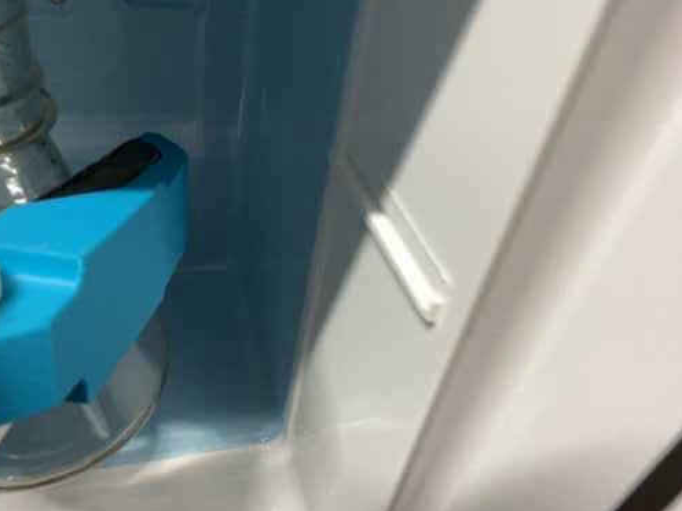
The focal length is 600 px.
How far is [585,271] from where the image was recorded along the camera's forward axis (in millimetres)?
111

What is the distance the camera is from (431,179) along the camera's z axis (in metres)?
0.130

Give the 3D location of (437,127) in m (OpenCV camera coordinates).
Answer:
(0.020, -0.027, 0.126)

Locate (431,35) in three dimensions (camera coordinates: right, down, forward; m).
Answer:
(0.019, -0.046, 0.126)

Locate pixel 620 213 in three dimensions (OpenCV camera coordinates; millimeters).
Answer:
(47, -7, 104)

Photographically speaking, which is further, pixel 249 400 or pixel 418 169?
pixel 249 400

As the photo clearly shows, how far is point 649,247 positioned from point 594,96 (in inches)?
1.06

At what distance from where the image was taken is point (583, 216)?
0.108 m

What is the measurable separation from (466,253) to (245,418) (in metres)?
0.152

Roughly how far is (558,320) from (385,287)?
0.153ft

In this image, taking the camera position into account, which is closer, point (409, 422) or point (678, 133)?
point (678, 133)

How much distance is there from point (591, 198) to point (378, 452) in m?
0.093

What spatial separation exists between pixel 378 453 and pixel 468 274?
0.224 ft

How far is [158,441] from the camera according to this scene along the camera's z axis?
231 millimetres

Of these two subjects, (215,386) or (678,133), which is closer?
(678,133)

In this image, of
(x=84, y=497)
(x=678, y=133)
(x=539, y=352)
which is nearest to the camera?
(x=678, y=133)

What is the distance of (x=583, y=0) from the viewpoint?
0.091 m

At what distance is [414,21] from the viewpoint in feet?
0.430

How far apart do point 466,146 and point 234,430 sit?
0.166 metres

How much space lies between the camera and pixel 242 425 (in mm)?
241

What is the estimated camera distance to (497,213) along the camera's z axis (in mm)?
112

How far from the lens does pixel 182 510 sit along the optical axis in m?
0.216

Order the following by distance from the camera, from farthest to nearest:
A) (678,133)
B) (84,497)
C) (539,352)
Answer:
(84,497) → (539,352) → (678,133)
